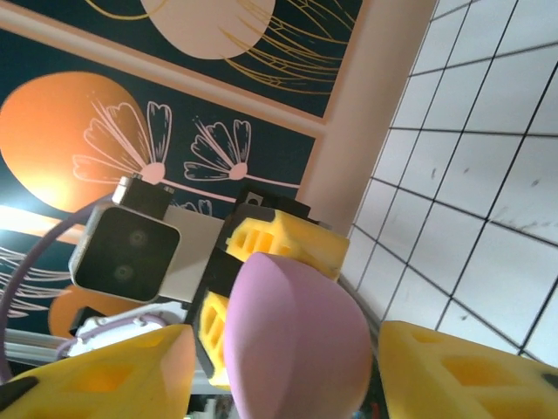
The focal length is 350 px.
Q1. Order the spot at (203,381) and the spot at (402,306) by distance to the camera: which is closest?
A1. the spot at (203,381)

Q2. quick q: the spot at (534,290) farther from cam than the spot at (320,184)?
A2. no

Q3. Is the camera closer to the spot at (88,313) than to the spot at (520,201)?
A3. no

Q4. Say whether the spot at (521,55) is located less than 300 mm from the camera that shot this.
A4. no

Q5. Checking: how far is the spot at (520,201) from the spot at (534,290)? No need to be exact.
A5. 94 mm

